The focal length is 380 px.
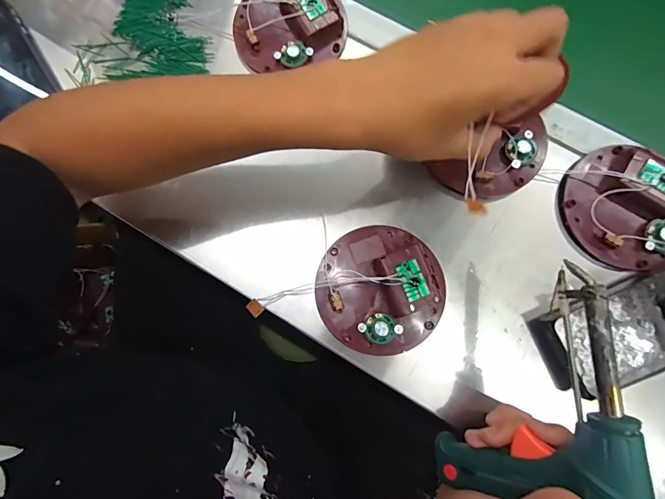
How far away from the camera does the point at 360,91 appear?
0.238 metres

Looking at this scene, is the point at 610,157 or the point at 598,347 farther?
the point at 610,157

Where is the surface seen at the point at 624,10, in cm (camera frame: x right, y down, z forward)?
(35.0, -28.9, 49.1)

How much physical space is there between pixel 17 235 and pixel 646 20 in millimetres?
679

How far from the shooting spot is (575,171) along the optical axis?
15.82 inches

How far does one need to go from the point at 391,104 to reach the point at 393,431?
1.555 feet

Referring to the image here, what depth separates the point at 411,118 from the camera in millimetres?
241

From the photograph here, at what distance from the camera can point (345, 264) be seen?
0.373m

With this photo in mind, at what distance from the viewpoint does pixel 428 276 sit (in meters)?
0.356

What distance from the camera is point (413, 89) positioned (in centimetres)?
23.4

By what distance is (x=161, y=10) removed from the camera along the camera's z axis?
1.329 ft

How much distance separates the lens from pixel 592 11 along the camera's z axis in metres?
0.506

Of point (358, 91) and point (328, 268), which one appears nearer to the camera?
point (358, 91)

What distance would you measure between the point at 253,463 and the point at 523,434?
22.6 centimetres

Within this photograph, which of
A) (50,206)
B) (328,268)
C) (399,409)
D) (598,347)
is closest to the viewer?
(50,206)

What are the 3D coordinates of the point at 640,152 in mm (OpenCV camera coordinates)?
(295, -94, 395)

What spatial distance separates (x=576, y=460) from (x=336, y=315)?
0.659 feet

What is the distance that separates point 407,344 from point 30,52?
19.79 inches

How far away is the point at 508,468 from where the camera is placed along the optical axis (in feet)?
0.964

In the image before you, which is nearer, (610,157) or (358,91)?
(358,91)

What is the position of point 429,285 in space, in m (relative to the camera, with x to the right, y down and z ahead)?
(0.087, 0.033, 0.354)

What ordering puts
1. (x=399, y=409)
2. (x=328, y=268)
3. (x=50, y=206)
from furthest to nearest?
1. (x=399, y=409)
2. (x=328, y=268)
3. (x=50, y=206)

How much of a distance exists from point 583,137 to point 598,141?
0.014 metres
